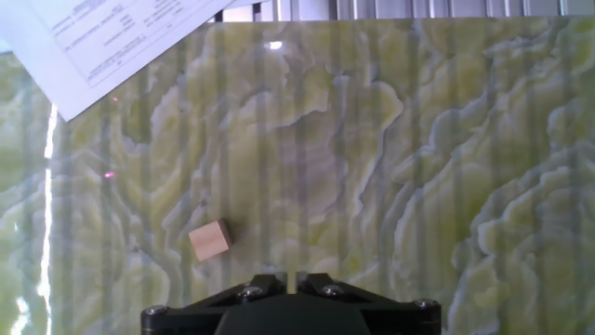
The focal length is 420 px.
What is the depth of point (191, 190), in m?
0.431
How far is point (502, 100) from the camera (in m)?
0.437
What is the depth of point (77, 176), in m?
0.430
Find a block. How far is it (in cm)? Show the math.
Pixel: (209, 237)
Edge pixels: (204, 225), (216, 254)
Span in pixels = √((216 − 204)² + (254 − 225)²) = 31 px
Real span ≈ 3.0 cm
Depth = focal length × real span / span in pixels = 420 × 3.0 / 31 = 40.6 cm
